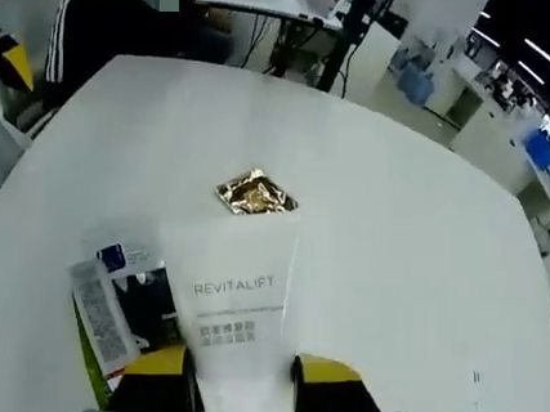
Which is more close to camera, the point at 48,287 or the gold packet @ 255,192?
That's the point at 48,287.
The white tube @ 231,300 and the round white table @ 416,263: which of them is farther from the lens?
Looks like the round white table.
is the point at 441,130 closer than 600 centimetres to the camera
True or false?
true
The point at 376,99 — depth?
Around 245.4 centimetres.
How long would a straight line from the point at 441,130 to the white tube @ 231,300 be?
Best guess: 341.7 centimetres.
